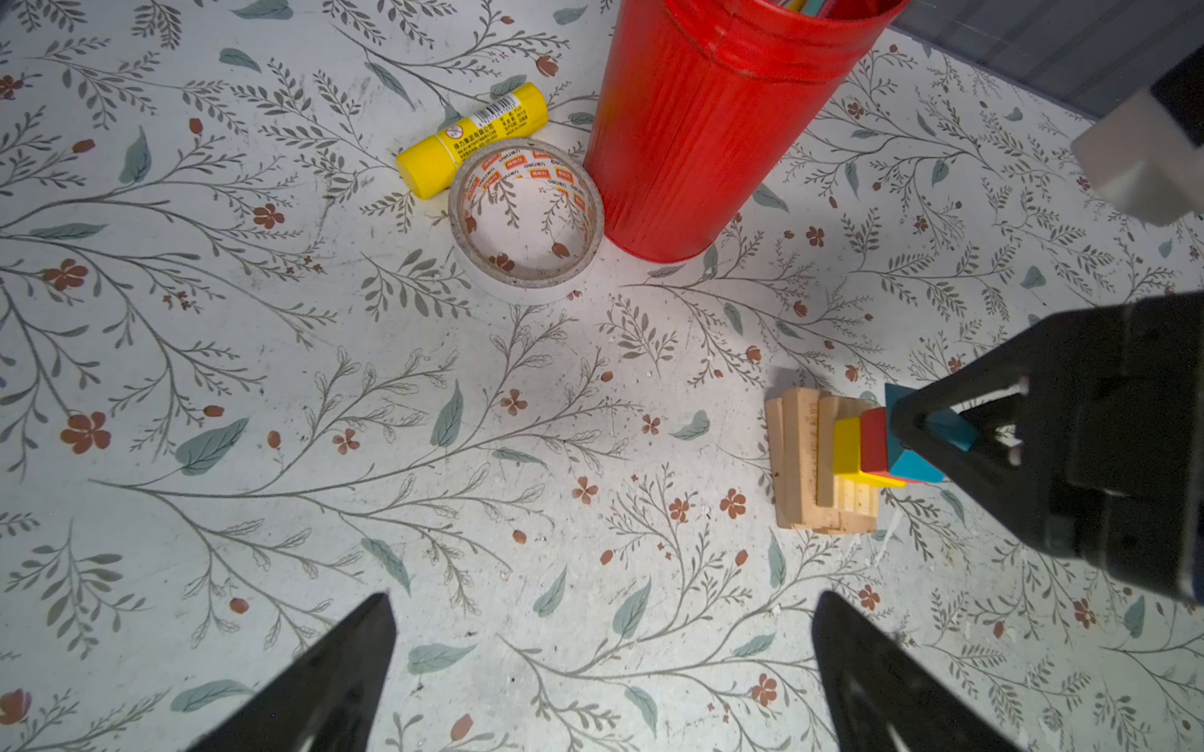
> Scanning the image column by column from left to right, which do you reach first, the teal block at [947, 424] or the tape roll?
The tape roll.
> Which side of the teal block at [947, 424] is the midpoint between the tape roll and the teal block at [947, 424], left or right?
Left.
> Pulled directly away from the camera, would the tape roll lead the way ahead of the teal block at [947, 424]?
Yes.
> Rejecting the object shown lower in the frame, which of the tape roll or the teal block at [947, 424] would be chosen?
The tape roll.
